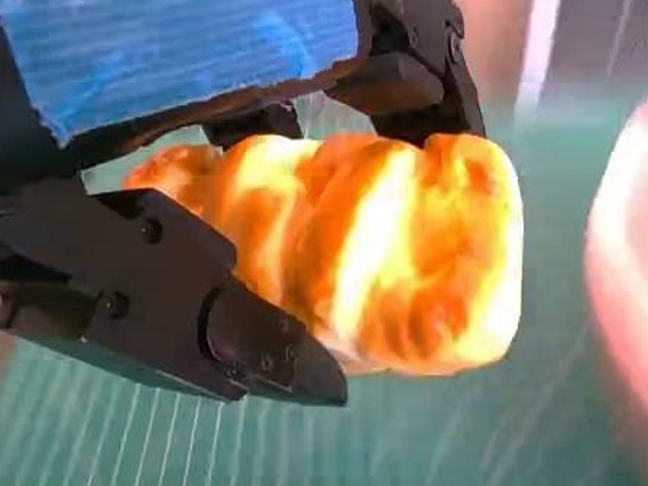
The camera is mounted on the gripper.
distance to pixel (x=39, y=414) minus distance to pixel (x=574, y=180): -68 mm.
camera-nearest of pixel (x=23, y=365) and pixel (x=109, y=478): Pixel (x=109, y=478).
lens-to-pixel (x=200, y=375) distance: 87 mm.
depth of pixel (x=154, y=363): 81 mm.
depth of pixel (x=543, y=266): 287 mm.
